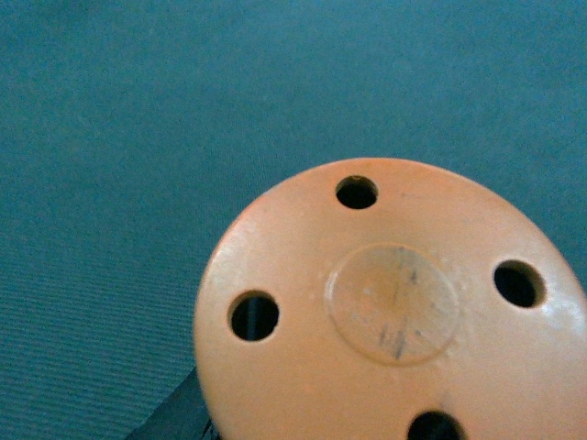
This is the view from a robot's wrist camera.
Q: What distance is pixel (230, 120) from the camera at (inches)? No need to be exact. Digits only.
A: 11
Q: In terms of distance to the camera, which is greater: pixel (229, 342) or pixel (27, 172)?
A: pixel (27, 172)
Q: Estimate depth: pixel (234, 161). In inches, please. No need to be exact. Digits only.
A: 10
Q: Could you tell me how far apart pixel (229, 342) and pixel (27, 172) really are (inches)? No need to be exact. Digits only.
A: 10
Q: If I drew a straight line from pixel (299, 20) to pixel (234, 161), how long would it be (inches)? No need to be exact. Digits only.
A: 9
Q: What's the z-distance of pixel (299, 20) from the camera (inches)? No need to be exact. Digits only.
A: 15
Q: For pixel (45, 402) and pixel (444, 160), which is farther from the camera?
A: pixel (444, 160)
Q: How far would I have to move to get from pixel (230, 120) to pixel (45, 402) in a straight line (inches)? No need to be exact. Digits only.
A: 8
